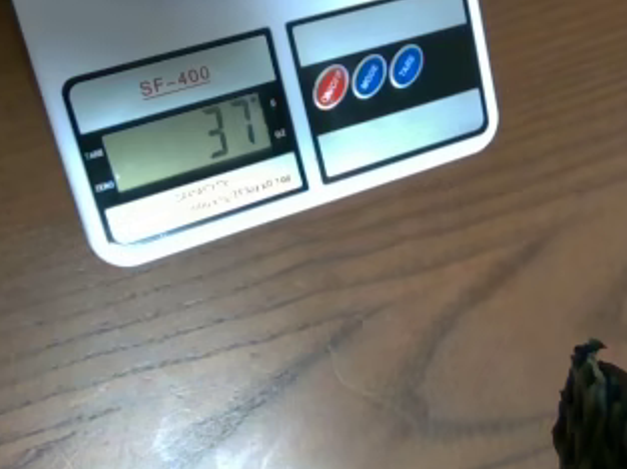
Prompt: Using the scale at (255, 37) as the anchor, which vertical direction in the image is the display? Answer up or down.
Response: down

Prompt: Is the display too wide to grasp if the fingers open to 3 centimeters?
Response: no

